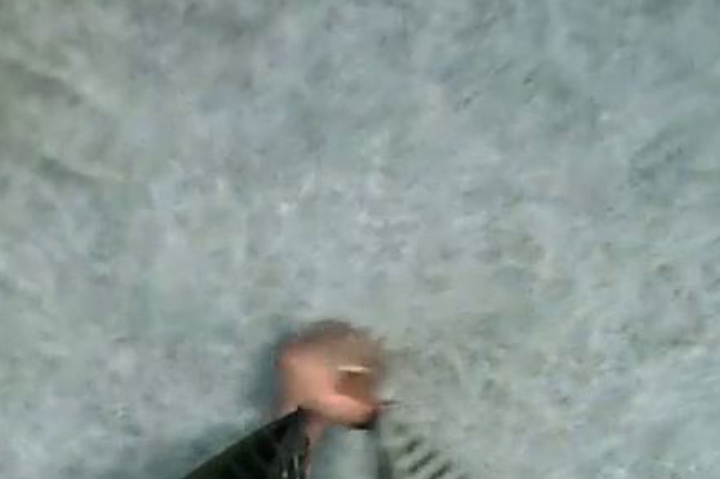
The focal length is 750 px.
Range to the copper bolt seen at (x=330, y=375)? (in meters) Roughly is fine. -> It's 0.12 m away.
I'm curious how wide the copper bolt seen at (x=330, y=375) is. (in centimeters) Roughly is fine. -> 2 cm wide.
